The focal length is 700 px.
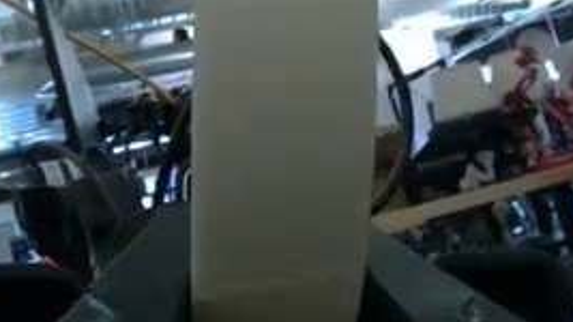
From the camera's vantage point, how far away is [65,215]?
0.419 metres

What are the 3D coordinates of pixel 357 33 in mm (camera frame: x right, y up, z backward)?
(7, 13, -72)

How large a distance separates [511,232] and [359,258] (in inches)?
118.90

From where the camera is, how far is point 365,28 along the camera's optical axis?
0.238ft

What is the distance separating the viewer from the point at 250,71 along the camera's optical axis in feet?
0.235

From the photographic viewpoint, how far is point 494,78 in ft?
9.140

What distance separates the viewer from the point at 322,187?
7.5cm

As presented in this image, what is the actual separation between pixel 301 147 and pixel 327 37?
1.2cm

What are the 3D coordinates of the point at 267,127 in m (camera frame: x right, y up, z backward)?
(-0.002, 0.004, -0.073)

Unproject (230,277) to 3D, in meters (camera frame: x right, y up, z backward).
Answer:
(-0.006, -0.013, -0.078)

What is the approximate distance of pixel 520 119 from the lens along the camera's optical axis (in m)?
2.643

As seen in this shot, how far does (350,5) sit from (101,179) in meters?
0.398

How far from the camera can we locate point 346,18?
7.2 centimetres

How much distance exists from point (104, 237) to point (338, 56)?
0.378 metres

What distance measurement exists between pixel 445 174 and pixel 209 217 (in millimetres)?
2607

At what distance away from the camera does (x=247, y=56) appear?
71mm

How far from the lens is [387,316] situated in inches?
3.12
